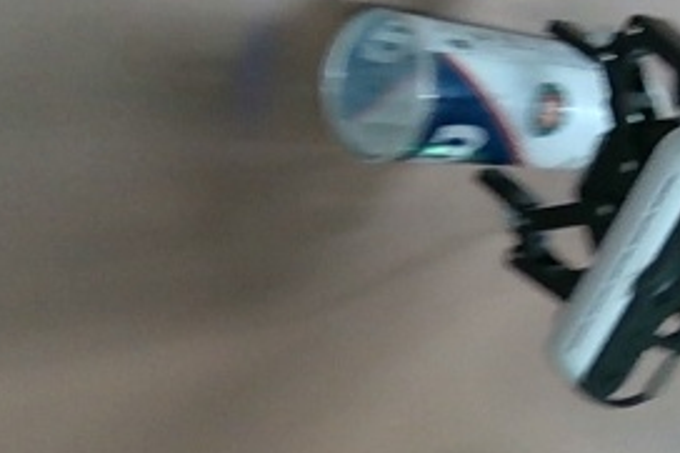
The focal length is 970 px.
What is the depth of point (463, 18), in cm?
55.2
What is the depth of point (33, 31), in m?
0.40
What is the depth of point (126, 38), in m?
0.43
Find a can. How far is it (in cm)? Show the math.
Location: (436, 83)
Endpoints: (454, 160), (476, 27)
Apparent size = √((476 - 454)² + (160 - 27)²) = 135 px
True size ≈ 6.9 cm
Depth = focal length × true size / apparent size = 970 × 6.9 / 135 = 49.6 cm
